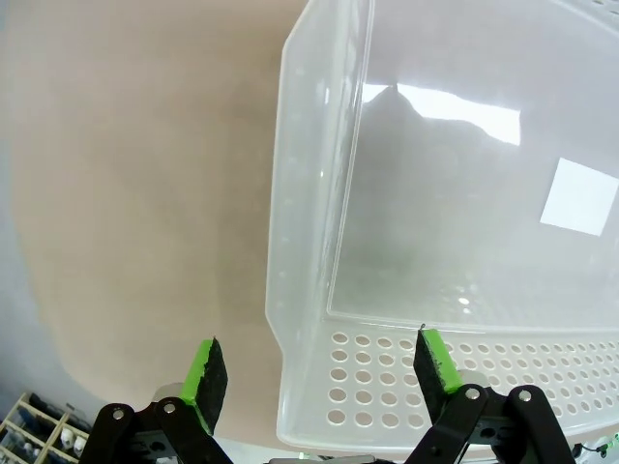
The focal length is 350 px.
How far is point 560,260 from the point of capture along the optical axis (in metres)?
0.163

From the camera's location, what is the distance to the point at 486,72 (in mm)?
127

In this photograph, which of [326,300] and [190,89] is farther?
[326,300]

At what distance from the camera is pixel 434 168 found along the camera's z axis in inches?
5.87

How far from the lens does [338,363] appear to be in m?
0.162

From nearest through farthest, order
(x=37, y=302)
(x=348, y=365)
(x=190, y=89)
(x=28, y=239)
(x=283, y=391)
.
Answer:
(x=283, y=391) < (x=190, y=89) < (x=348, y=365) < (x=28, y=239) < (x=37, y=302)

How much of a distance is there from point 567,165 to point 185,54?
0.190m

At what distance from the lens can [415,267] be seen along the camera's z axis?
17.2 cm

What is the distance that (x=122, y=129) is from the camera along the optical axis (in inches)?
5.96

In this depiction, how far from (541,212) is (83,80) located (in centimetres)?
24.4

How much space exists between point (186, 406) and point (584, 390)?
209 millimetres

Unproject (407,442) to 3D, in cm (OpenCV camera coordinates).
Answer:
(4.2, 8.7, 12.7)

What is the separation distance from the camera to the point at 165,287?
0.628 ft

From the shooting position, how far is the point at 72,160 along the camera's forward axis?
6.32 inches

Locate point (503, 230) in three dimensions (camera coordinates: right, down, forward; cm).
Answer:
(9.8, -0.3, 15.9)

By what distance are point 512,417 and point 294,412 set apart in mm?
84

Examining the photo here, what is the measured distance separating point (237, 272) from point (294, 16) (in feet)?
0.418

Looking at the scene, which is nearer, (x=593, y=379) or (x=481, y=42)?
(x=481, y=42)

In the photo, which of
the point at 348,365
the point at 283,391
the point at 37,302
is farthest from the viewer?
the point at 37,302

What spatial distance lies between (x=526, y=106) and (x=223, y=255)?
0.166 m

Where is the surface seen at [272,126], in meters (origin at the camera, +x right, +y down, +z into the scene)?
(-0.016, -0.048, 0.147)

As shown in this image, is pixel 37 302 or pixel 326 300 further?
pixel 37 302

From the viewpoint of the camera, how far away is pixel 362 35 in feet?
0.414
